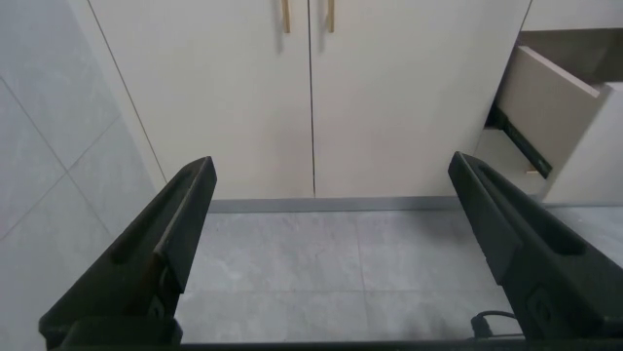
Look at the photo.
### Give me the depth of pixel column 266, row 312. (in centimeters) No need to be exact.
78

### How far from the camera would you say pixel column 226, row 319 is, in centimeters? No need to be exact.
76

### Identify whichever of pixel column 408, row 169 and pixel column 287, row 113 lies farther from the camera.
pixel column 408, row 169

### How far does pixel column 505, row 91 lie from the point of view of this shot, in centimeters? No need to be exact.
67

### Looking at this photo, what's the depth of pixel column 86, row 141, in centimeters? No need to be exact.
60

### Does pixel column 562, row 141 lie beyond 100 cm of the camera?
No

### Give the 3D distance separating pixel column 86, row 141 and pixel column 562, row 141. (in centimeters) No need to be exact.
86

